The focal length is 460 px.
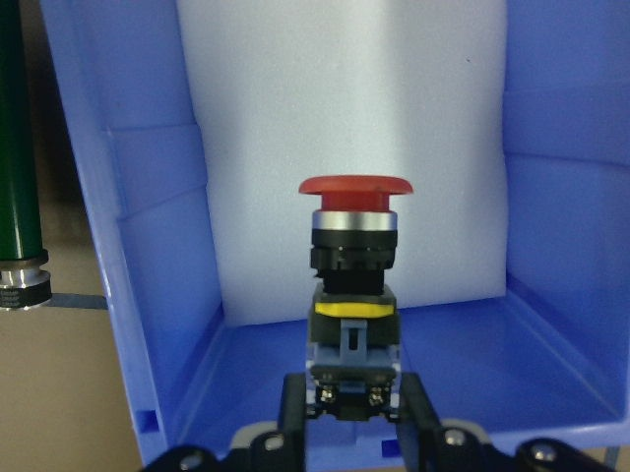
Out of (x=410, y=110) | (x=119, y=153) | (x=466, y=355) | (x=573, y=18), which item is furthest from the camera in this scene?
(x=410, y=110)

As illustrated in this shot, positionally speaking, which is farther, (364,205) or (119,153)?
(119,153)

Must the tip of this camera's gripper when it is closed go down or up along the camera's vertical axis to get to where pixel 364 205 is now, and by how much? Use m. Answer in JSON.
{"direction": "up", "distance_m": 0.067}

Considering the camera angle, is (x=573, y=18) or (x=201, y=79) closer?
(x=573, y=18)

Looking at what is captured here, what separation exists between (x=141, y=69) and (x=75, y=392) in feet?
0.84

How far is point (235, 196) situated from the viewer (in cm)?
26.5

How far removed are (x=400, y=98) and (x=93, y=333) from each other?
260 millimetres

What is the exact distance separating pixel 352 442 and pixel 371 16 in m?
0.21

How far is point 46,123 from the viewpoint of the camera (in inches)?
11.23

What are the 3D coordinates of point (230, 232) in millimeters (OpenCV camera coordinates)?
(-51, -2, 270)

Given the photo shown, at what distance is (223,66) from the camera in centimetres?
24.9

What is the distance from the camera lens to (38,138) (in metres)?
0.29

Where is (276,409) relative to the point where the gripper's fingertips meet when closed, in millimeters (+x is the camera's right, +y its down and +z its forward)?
(-31, 22, 50)

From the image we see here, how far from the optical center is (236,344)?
0.27 metres

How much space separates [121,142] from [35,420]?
0.29 meters

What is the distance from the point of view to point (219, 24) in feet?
0.80

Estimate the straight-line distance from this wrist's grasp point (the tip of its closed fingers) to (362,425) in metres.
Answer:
0.03

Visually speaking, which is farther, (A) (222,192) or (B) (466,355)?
(A) (222,192)

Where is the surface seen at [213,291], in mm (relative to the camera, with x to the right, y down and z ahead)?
(-60, 32, 263)

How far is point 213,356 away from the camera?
24.8 cm

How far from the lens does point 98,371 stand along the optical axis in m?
0.33

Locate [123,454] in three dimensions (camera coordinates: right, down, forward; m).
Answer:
(-0.147, 0.167, 0.348)

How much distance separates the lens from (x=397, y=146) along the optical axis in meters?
0.26

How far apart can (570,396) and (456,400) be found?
0.158 ft

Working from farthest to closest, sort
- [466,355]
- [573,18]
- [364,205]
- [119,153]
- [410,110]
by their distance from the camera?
[410,110] > [466,355] > [573,18] > [119,153] > [364,205]

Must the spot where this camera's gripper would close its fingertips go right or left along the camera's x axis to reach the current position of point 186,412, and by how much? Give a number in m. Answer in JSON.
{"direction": "left", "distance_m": 0.070}

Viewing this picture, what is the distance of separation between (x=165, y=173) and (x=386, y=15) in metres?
0.14
